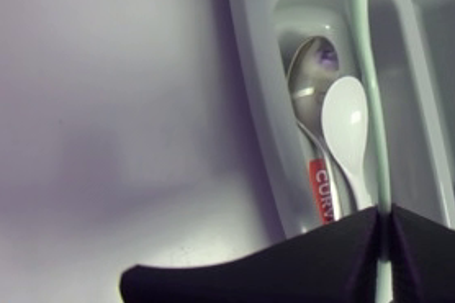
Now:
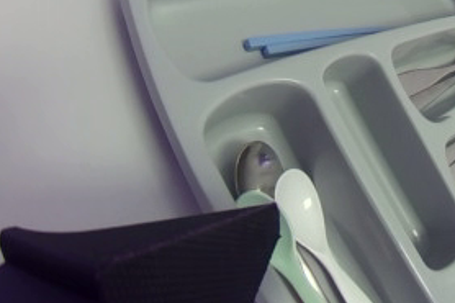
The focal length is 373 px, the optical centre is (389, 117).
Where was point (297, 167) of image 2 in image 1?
[355, 77]
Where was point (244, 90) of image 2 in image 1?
out of view
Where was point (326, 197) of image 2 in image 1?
[376, 117]
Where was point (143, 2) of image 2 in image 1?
out of view
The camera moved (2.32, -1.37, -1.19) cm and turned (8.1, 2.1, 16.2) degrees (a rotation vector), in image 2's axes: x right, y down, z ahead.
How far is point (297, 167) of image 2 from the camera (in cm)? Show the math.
Match in image 1: (355, 77)
Lens distortion: small
Corrected for the turn = (355, 77) rotated by (-8.1, -2.1, -16.2) degrees = (339, 142)
Parallax in x = 339 - 297 = 42 px
Pixels from centre = 339 - 389 = -50 px
Depth = (focal length * move right - pixels from centre * move ahead) / parallax = (373 * 2.32 - (-50) * (-1.19)) / 42 = (865.36 - 59.5) / 42 = 805.86 / 42 = 19.2 cm
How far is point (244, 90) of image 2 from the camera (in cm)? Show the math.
Match in image 1: out of view, so can't triangulate
Depth: about 15.3 cm
